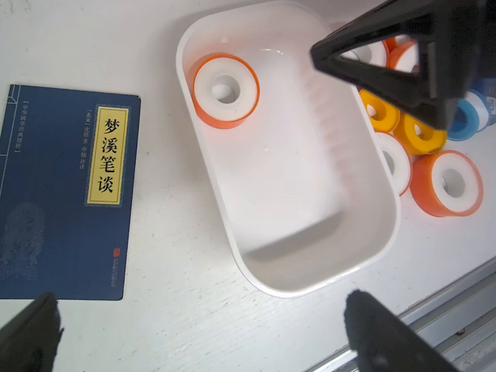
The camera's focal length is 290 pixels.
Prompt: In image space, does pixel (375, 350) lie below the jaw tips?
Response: yep

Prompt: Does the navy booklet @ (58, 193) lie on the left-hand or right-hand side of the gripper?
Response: left

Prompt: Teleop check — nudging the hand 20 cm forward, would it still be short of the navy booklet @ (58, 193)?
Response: nope

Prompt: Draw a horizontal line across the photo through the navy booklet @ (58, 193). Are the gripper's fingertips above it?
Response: nope

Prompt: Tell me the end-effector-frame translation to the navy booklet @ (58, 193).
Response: left by 14.3 cm, down by 7.2 cm, forward by 16.0 cm

